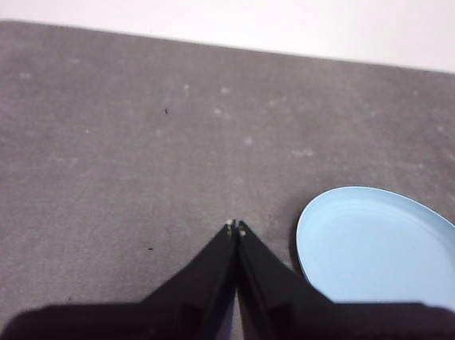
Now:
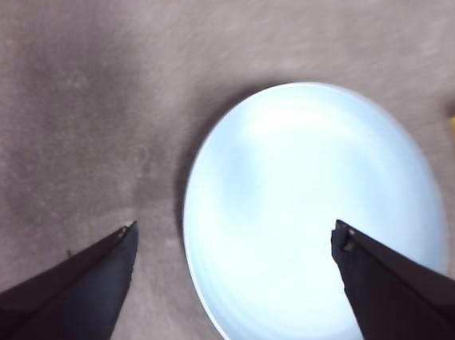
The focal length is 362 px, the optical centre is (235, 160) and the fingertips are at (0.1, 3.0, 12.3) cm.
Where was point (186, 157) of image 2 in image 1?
[295, 219]
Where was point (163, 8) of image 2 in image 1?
[283, 158]
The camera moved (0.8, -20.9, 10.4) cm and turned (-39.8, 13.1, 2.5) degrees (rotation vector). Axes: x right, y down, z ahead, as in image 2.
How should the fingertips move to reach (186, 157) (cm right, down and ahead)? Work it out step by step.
Same point in image 1: (295, 219)
Lens distortion: small
Without the rotation = (295, 219) rotated by (39.8, -13.1, -2.5) degrees = (207, -55)
Disparity in y = -55 − 157 = -212 px
Pixels from centre = -55 − 160 = -215 px
Depth = (focal length × move down − pixels from centre × move ahead) ÷ disparity = (362 × (-20.9) − (-215) × 10.4) ÷ (-212) = (-7565.8 − (-2236)) ÷ (-212) = -5329.8 ÷ (-212) = 25.1 cm
Right of the camera = (x − centre x) × depth ÷ focal length = (186 − 235) × 25.1 ÷ 362 = -3.4 cm
Down from the camera = (y − centre y) × depth ÷ focal length = (157 − 160) × 25.1 ÷ 362 = -0.2 cm
Offset = (right, down, depth) − fingertips = (-3.4, -0.2, 25.1) − (0.1, 3.0, 12.3) = (-3.5, -3.2, 12.8) cm
If I closed now, would that point be between the fingertips? no
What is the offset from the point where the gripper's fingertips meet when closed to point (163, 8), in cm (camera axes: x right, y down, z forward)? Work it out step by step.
Same point in image 1: (283, 158)
Lens distortion: small
Without the rotation = (283, 158) rotated by (39.8, -13.1, -2.5) degrees = (191, -146)
Disparity in y = -146 − 8 = -154 px
Pixels from centre = -146 − 160 = -306 px
Depth = (focal length × move down − pixels from centre × move ahead) ÷ disparity = (362 × (-20.9) − (-306) × 10.4) ÷ (-154) = (-7565.8 − (-3182.4)) ÷ (-154) = -4383.4 ÷ (-154) = 28.5 cm
Right of the camera = (x − centre x) × depth ÷ focal length = (163 − 235) × 28.5 ÷ 362 = -5.7 cm
Down from the camera = (y − centre y) × depth ÷ focal length = (8 − 160) × 28.5 ÷ 362 = -12.0 cm
Offset = (right, down, depth) − fingertips = (-5.7, -12.0, 28.5) − (0.1, 3.0, 12.3) = (-5.8, -15.0, 16.2) cm
If I closed now, would that point be between the fingertips? no
